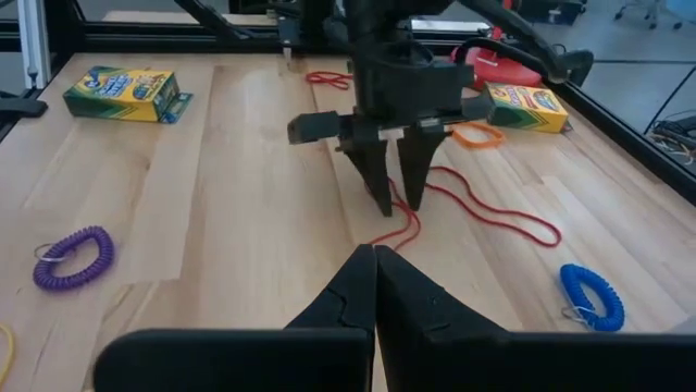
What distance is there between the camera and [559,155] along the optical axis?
431mm

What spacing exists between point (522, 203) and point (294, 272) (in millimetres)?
245

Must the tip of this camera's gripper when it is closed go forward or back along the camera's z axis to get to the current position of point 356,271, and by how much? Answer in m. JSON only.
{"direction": "back", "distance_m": 0.026}

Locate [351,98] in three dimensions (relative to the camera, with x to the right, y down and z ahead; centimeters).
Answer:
(0.9, -13.7, 48.6)

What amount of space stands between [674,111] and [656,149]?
2742 millimetres

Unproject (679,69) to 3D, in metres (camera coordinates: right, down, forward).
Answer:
(2.824, -1.088, 2.944)

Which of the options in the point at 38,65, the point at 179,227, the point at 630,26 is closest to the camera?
the point at 179,227

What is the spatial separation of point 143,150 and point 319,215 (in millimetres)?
204

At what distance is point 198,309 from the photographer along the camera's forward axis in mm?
249

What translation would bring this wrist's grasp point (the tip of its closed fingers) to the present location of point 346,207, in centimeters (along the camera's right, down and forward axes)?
(-0.9, -1.0, 22.5)

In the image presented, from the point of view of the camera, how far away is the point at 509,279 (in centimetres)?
29.1

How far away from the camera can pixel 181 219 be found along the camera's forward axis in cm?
30.6

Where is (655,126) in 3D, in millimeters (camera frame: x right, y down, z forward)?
(1952, -448, 2186)

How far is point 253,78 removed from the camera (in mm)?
500

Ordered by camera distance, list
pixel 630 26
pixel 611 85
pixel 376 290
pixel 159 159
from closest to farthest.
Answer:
pixel 376 290
pixel 159 159
pixel 611 85
pixel 630 26

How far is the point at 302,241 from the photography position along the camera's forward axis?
0.301 meters

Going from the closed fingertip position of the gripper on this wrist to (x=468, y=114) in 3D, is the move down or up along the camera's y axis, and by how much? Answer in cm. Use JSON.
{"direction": "up", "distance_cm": 9.4}

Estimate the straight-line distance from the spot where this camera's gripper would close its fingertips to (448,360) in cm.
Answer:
6.1

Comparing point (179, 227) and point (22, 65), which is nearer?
point (179, 227)

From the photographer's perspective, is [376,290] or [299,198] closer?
[376,290]

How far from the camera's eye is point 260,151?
0.382 metres

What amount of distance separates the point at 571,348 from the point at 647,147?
1.764ft

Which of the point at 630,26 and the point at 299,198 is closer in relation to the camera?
the point at 299,198

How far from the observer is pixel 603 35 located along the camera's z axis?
11.243 ft

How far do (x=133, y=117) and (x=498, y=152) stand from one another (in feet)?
1.413

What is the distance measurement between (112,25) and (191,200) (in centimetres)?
41.2

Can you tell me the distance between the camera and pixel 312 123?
10.76 inches
